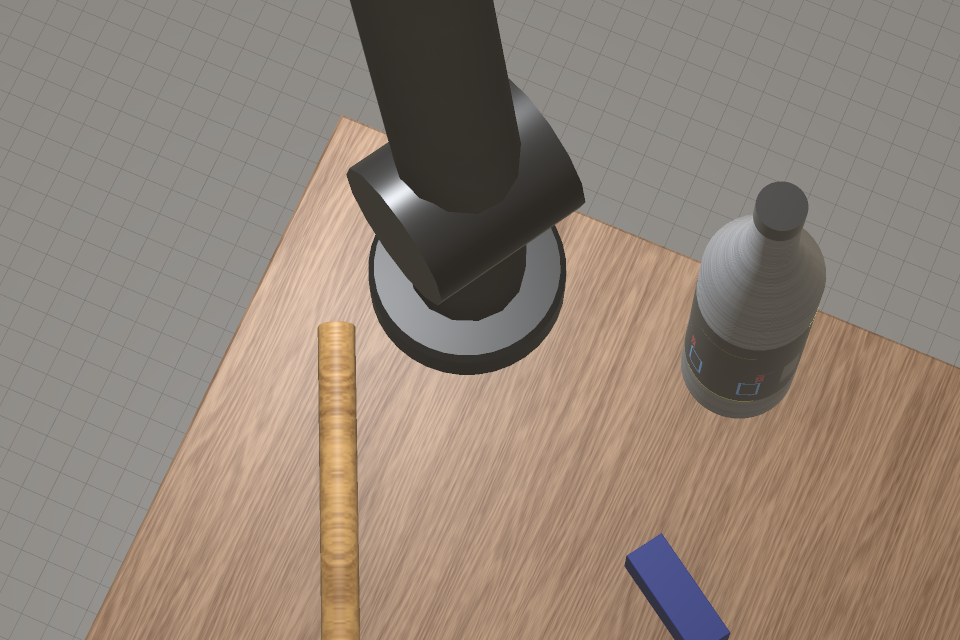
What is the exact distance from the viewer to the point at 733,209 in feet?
8.76

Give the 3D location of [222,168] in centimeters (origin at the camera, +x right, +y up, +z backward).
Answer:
(-24.1, 14.2, -268.2)

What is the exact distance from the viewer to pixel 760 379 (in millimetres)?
1814

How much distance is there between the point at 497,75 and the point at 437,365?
331 millimetres

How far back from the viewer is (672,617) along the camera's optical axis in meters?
1.82

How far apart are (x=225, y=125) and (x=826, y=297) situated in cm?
58.4

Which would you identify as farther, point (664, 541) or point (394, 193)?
point (664, 541)

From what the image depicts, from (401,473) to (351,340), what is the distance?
3.69 inches

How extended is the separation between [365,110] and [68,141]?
28.0 cm

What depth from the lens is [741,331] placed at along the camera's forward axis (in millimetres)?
1727

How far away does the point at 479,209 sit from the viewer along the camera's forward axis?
170.5 cm

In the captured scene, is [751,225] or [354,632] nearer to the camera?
[751,225]

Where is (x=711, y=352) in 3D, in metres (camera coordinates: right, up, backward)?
(0.145, -0.020, -1.794)

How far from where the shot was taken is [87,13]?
2.73m

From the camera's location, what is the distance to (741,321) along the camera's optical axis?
171.7 cm

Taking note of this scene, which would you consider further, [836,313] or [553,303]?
[836,313]

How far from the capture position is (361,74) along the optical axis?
2.71 metres

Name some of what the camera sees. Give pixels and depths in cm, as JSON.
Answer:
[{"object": "bottle", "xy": [753, 306], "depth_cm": 170.4}]
